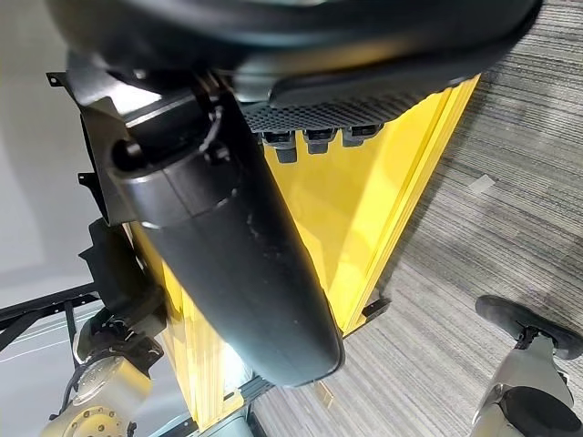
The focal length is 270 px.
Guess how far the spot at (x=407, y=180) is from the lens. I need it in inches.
Maybe 16.6 inches.

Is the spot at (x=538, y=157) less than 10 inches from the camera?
no

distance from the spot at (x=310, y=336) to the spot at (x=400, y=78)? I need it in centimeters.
It's about 7.0 centimeters.

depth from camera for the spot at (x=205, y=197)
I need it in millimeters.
Close to 56 millimeters.

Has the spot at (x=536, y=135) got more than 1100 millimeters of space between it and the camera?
no

